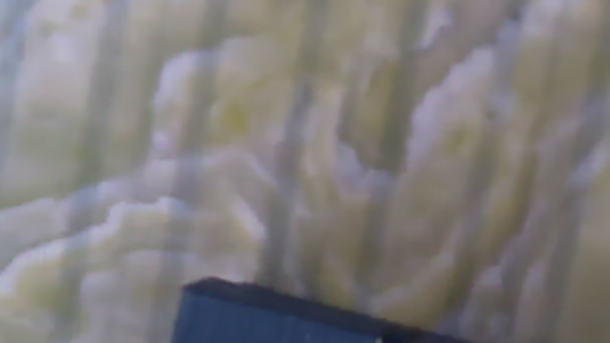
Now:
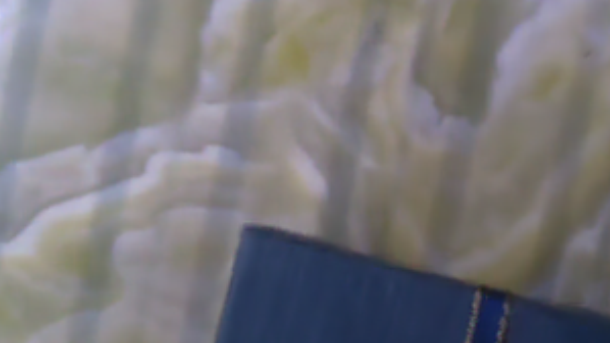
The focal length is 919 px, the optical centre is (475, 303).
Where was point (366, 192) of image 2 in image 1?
[299, 237]
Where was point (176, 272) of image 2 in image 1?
[135, 307]
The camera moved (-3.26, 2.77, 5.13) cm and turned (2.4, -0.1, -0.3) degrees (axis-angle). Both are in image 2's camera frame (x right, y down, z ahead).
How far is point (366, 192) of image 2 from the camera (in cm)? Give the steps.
Match in image 1: (299, 237)
Lens distortion: small
Corrected for the turn = (299, 237) rotated by (-2.4, 0.1, 0.3) degrees = (301, 275)
Parallax in y = 275 - 192 = 83 px
Pixels from centre = 275 - 303 = -28 px
Depth = (focal length · move down - pixels from centre · move ahead) / parallax = (919 · 2.77 - (-28) · 5.13) / 83 = (2545.63 - (-143.64)) / 83 = 2689.27 / 83 = 32.4 cm
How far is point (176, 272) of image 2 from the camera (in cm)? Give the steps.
Match in image 1: (135, 307)
Lens distortion: small
Corrected for the turn = (135, 307) rotated by (-2.4, 0.1, 0.3) degrees = (136, 344)
Parallax in y = 344 - 272 = 72 px
Pixels from centre = 344 - 303 = 41 px
Depth = (focal length · move down - pixels from centre · move ahead) / parallax = (919 · 2.77 - 41 · 5.13) / 72 = (2545.63 - 210.33) / 72 = 2335.3 / 72 = 32.4 cm
